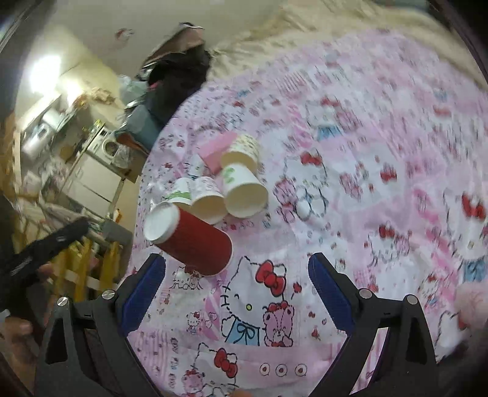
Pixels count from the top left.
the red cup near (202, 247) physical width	6.4 centimeters.
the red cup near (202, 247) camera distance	25.3 centimeters.
